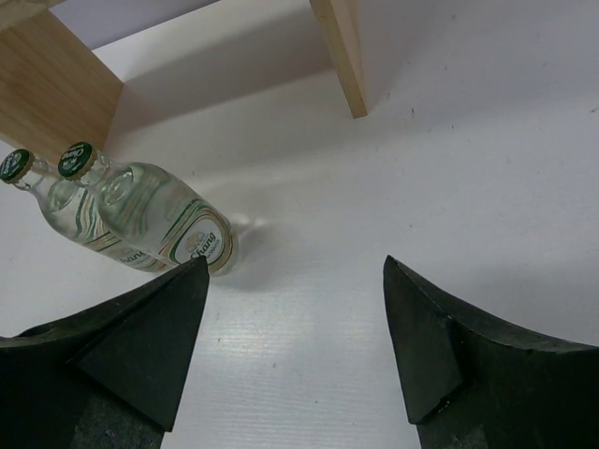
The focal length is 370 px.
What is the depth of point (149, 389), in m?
0.097
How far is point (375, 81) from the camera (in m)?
0.397
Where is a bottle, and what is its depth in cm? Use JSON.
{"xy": [67, 206], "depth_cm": 28.3}
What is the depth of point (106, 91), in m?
0.552
